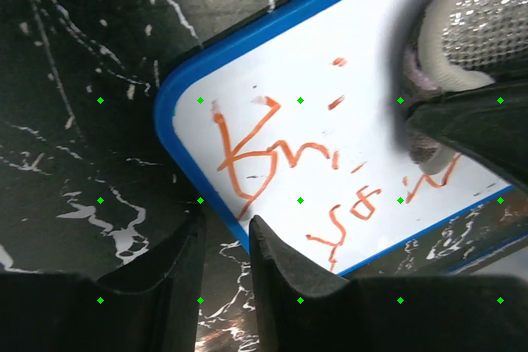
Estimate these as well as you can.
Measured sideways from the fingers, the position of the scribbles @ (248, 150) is 9 millimeters right.
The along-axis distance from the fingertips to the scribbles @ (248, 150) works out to 7 millimeters.
